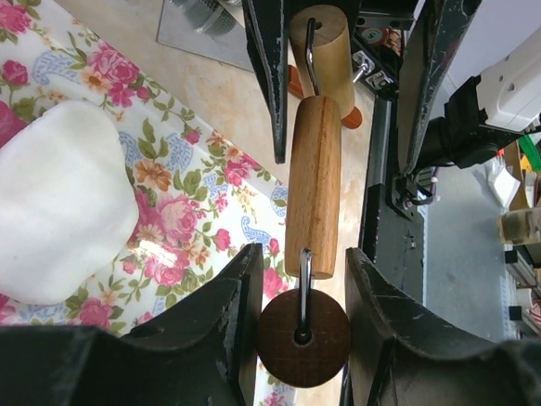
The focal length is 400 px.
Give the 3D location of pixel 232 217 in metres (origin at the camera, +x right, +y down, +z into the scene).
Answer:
(-0.028, 0.011, 0.305)

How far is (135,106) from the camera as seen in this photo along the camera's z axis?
0.874 ft

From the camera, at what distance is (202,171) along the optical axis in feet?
0.97

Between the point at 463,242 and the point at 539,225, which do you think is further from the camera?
the point at 539,225

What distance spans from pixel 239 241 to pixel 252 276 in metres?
0.20

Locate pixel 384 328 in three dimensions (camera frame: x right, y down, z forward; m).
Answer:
(0.023, 0.025, 0.077)

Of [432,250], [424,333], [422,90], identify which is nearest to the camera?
[424,333]

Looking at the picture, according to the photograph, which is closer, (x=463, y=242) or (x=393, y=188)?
(x=393, y=188)

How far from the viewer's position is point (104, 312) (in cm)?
22.4

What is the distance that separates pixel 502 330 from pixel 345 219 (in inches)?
20.74

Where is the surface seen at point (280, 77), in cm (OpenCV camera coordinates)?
(0.5, -5.7, 18.5)

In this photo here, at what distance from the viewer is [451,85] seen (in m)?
0.81

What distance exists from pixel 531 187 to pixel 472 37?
2.87 m

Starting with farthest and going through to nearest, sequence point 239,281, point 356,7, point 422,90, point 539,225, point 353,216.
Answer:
point 539,225 → point 353,216 → point 356,7 → point 422,90 → point 239,281

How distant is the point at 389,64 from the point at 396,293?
458mm

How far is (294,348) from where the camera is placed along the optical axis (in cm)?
12.1

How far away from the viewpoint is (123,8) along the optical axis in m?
0.28

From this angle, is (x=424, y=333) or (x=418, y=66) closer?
(x=424, y=333)

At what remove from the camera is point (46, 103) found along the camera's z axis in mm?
227

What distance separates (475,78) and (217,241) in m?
0.36

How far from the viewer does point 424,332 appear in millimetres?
72

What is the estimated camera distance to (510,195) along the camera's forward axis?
2.922 ft

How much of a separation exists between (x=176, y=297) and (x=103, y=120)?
114 millimetres
